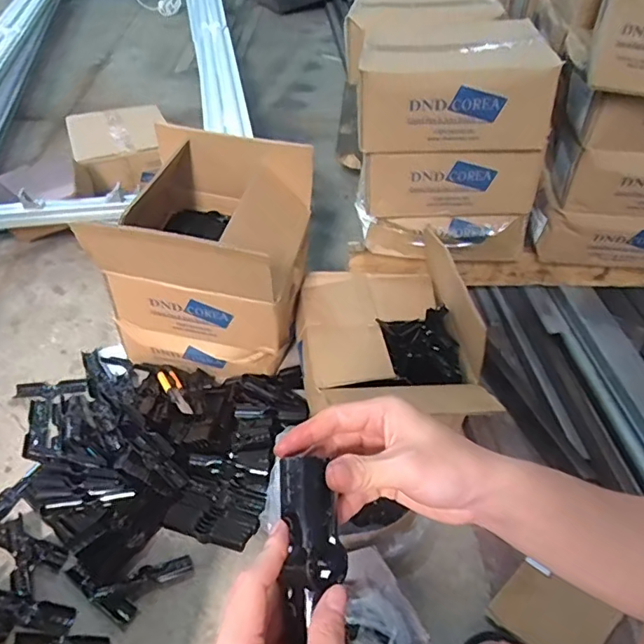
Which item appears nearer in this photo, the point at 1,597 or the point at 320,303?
the point at 1,597

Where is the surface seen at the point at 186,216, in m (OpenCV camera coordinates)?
(-0.274, -0.212, 1.060)

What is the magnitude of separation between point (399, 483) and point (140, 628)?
59.2 centimetres

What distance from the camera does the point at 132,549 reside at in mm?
794

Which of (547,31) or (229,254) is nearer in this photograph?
(229,254)

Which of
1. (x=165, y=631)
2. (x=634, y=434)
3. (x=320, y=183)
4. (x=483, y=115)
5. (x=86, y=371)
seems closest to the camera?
(x=165, y=631)

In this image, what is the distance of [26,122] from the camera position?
67.71 inches

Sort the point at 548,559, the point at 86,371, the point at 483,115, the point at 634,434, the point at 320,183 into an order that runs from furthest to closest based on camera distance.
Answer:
the point at 320,183, the point at 86,371, the point at 634,434, the point at 483,115, the point at 548,559

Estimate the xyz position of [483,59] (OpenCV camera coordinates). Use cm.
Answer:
(28.2, -45.7, 91.2)

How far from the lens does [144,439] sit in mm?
884

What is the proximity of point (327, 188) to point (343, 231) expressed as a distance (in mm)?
212

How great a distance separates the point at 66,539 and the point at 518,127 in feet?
3.51

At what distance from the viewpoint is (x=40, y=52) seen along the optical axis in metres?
2.19

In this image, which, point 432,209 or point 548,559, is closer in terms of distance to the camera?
point 548,559

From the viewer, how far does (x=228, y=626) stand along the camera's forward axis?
0.26m

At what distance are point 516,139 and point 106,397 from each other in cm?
94.3

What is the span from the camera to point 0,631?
71.7cm

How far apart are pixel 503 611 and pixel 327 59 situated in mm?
2258

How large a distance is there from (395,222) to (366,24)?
38.0 cm

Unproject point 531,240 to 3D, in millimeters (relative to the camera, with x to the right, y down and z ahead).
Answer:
(426, -167, 1063)

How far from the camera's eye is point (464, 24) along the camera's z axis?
971mm

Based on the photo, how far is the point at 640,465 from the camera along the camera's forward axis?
880 mm

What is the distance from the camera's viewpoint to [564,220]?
1.00m
